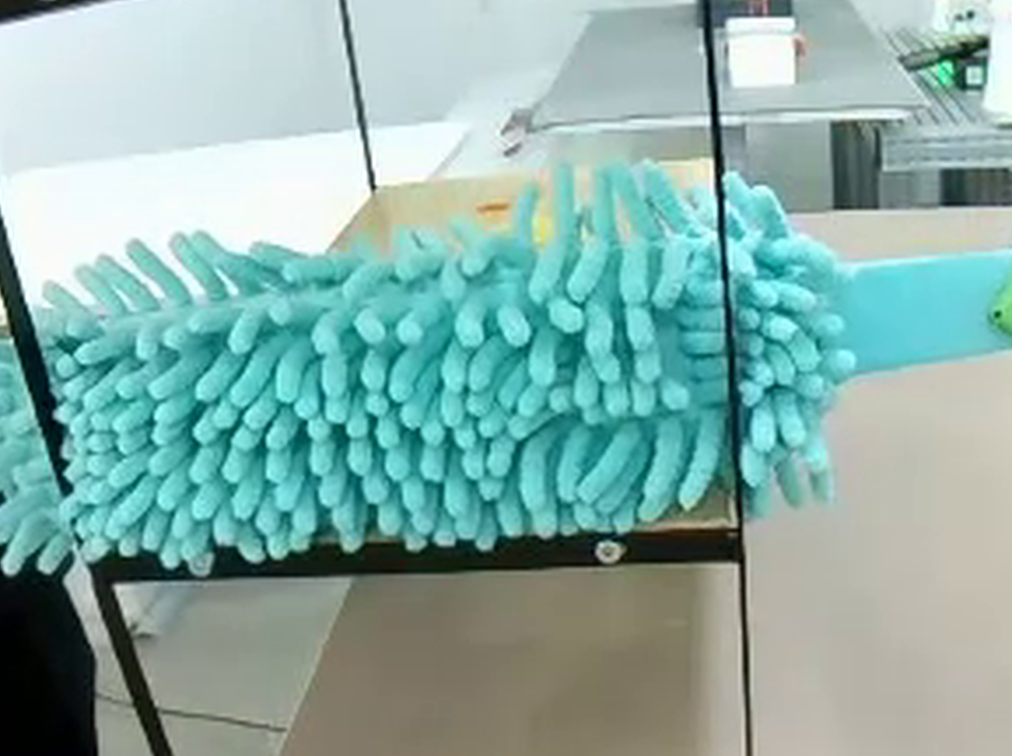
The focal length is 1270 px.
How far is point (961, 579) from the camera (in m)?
0.59
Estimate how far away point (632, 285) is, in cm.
32.9
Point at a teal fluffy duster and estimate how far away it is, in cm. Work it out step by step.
Position in the image: (425, 386)
Edges: (372, 247), (424, 551)
Size in pixels = √((424 − 372)² + (551 − 247)²) = 308 px
True size ≈ 8.7 cm
Distance from the camera = focal length × true size ÷ size in pixels = 1270 × 8.7 ÷ 308 = 35.9 cm
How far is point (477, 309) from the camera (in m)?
0.34
